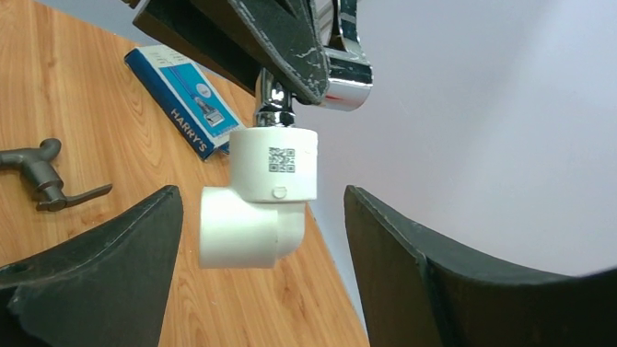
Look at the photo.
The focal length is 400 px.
Moving straight at a fixed speed, which of the white plastic elbow fitting located at (271, 167) or the dark grey L-shaped metal faucet located at (8, 162) would take the camera more seconds to touch?
Answer: The dark grey L-shaped metal faucet.
In image pixels, stepping by dx = x of the white plastic elbow fitting located at (271, 167) minus x of the dark grey L-shaped metal faucet located at (8, 162) moves you which way, right or left?
Answer: Right.
Would the dark grey L-shaped metal faucet located at (8, 162) sit on the right once the photo is rotated through 180 degrees?
Answer: Yes.
